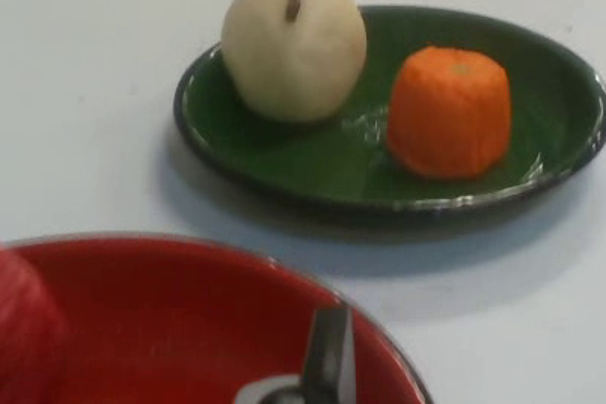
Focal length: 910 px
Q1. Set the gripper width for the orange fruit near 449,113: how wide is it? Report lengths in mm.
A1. 61mm

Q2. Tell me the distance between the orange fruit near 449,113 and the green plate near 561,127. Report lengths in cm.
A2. 7.8cm

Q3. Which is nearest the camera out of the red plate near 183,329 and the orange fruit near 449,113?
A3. the red plate

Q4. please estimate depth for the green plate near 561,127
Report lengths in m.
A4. 0.485m

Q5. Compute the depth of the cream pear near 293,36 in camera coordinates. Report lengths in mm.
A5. 457mm

